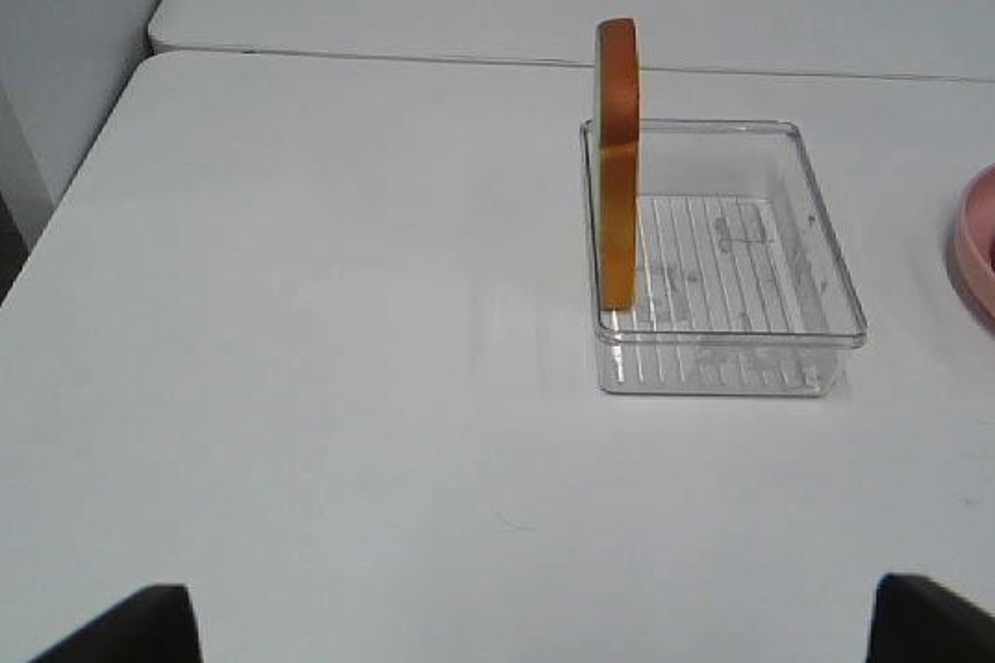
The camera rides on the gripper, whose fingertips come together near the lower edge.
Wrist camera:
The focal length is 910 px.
Operator question: is the bread slice located at (616, 75) to the gripper's left in this view?
no
Going 10 inches along the direction the fingers point: short of the bread slice located at (616, 75) still?
yes
